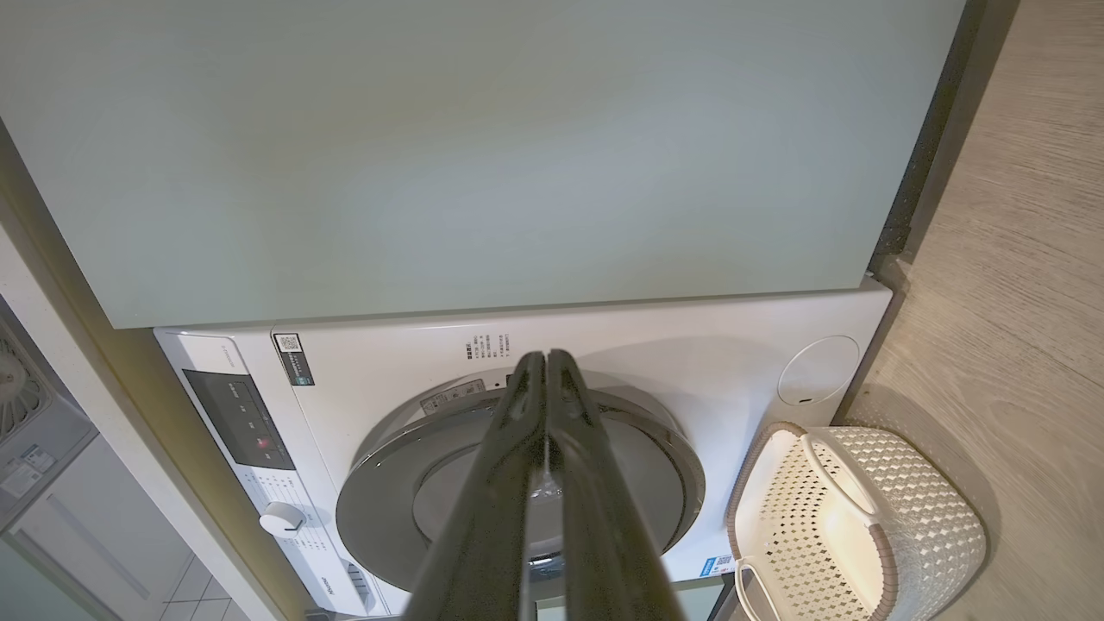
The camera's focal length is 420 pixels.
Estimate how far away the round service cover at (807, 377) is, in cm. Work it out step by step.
Physical size ≈ 11.1 cm
Edges: (778, 395), (859, 348)
Apparent size = √((859 − 778)² + (395 − 348)²) = 94 px
Distance from the camera = focal length × physical size / apparent size = 420 × 11.1 / 94 = 49.6 cm
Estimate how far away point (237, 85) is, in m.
0.300
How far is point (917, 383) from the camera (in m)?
0.474
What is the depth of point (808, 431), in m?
0.462
